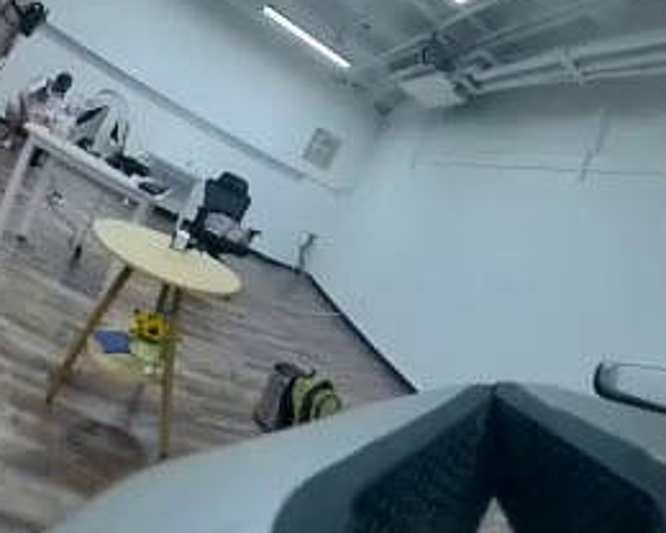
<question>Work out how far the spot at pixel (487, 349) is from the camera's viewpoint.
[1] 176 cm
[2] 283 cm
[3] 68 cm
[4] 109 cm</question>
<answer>2</answer>
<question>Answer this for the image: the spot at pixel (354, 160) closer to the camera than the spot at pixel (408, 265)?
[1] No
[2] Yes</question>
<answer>1</answer>
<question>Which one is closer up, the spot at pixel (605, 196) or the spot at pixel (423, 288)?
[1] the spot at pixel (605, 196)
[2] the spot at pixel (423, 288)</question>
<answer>1</answer>
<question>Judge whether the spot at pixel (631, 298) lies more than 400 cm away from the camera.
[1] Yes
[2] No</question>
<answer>2</answer>
